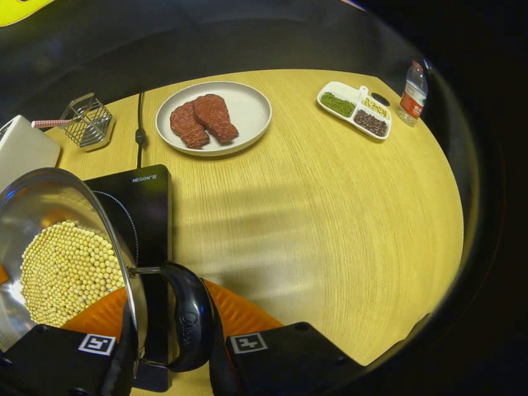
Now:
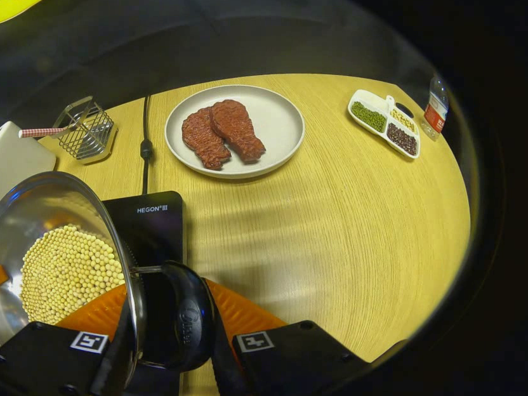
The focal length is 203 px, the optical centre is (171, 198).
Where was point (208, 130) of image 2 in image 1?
[192, 119]
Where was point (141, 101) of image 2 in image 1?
[136, 96]
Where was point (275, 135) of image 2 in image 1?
[247, 121]
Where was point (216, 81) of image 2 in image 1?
[201, 78]
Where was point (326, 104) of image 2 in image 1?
[298, 95]
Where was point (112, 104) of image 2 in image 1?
[110, 99]
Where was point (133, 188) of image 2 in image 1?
[129, 168]
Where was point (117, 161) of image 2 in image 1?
[115, 147]
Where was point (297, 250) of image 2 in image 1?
[266, 211]
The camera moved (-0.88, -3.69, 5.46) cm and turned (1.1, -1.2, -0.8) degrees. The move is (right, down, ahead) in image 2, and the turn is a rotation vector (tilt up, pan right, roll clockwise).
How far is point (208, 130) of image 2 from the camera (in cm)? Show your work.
In image 1: (192, 119)
Lens distortion: too large to triangulate
Depth by eye ≈ 26.9 cm
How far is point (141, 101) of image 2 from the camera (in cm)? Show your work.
In image 1: (136, 96)
Lens distortion: too large to triangulate
Depth by eye ≈ 40.5 cm
